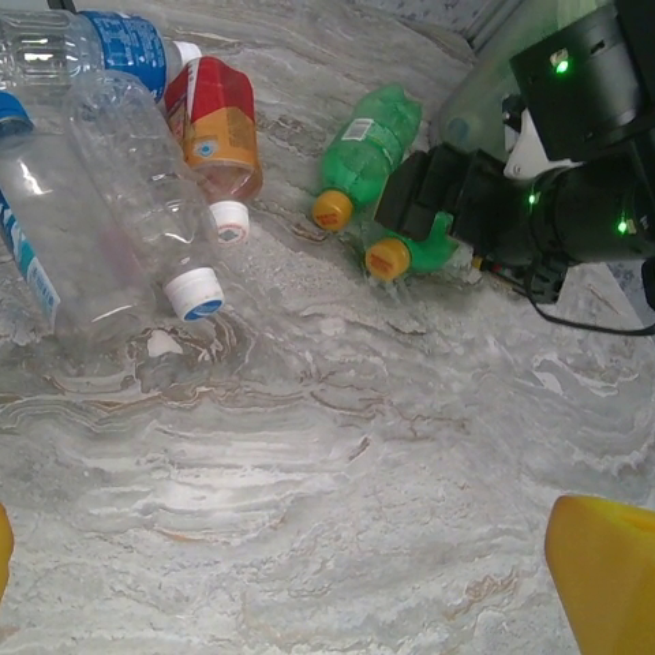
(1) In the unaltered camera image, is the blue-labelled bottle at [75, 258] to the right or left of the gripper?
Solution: left
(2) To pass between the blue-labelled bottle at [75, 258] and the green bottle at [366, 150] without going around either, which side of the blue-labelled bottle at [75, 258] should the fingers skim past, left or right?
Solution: right
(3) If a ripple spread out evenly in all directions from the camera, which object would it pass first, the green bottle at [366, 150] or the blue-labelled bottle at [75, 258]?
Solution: the blue-labelled bottle
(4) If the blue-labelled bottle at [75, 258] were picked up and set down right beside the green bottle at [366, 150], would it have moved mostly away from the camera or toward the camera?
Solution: away from the camera
